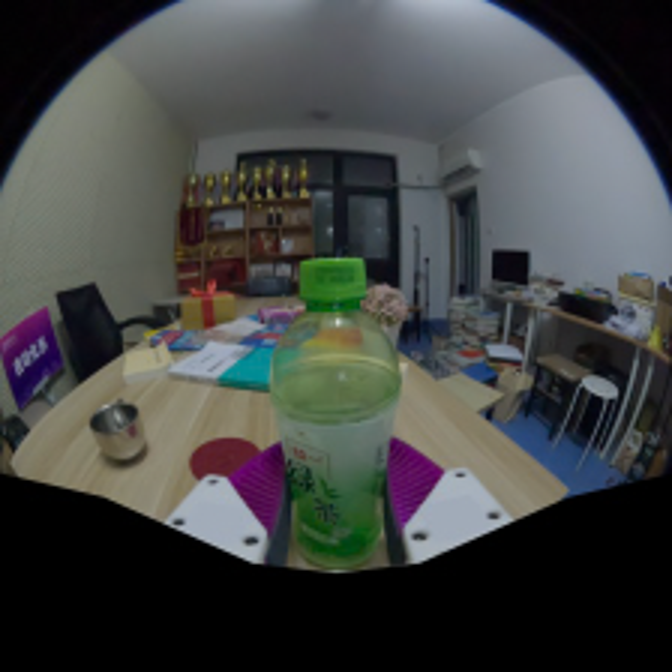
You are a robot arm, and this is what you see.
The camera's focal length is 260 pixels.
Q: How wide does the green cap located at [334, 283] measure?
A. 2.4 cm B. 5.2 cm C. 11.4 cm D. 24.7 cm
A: A. 2.4 cm
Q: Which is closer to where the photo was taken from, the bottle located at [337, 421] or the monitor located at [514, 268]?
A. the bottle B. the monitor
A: A. the bottle
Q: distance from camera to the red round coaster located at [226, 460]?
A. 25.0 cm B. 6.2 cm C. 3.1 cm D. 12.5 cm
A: A. 25.0 cm
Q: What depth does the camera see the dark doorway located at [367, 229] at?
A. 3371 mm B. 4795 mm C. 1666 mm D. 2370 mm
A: A. 3371 mm
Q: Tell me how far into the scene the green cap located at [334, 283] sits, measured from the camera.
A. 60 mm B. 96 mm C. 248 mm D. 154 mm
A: B. 96 mm
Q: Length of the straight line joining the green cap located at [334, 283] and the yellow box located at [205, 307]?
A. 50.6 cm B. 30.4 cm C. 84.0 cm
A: C. 84.0 cm
